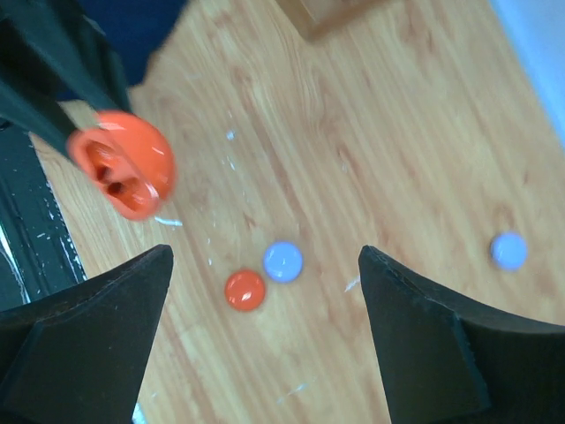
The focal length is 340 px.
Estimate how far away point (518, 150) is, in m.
0.526
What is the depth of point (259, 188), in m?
0.449
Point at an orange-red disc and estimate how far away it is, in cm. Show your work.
Pixel: (244, 291)
Opposite edges: (226, 299), (263, 281)
Apparent size = sqrt((263 - 226)^2 + (299 - 281)^2) = 41 px
True size: about 4.8 cm
Distance from the camera = focal length * true size / apparent size = 340 * 4.8 / 41 = 39.8 cm
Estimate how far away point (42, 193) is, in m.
0.404
